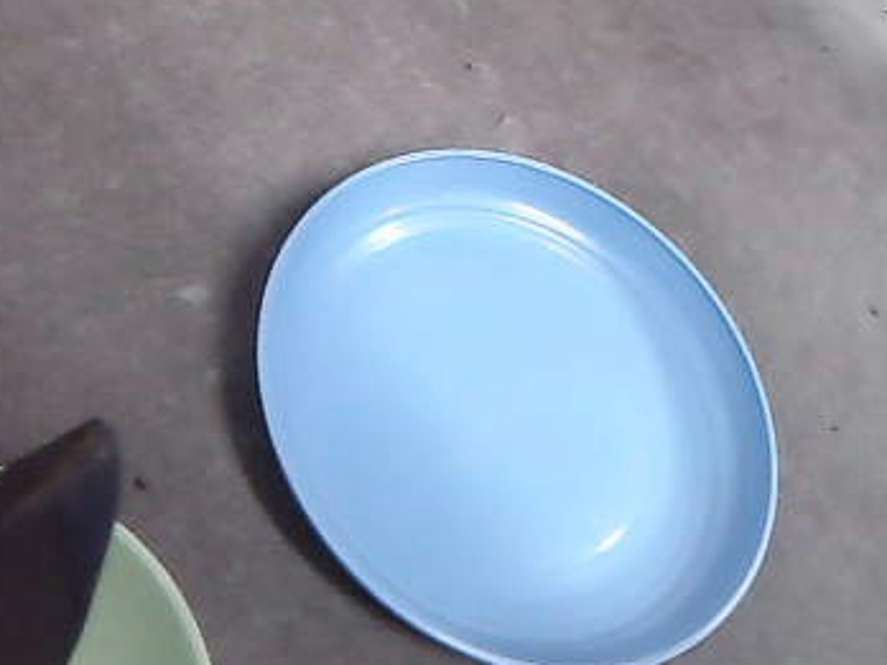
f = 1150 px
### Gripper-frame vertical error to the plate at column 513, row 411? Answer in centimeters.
15.9 cm down

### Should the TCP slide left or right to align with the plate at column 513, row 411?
left

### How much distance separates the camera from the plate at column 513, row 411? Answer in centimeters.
42.1 cm

